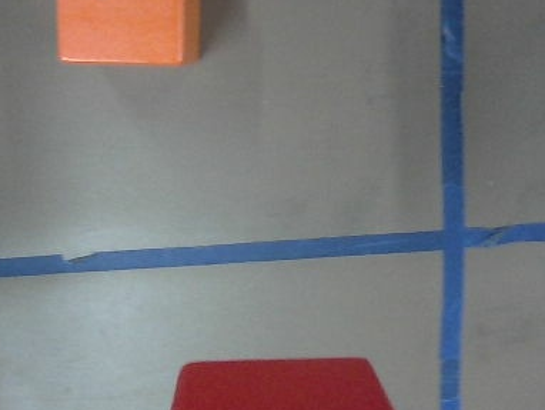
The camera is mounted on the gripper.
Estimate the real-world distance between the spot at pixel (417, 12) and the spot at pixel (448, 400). about 18.7cm
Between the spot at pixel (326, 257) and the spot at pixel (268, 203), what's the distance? about 3.8cm
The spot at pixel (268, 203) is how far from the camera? about 31.4cm
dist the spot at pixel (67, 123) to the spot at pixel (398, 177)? about 15.6cm
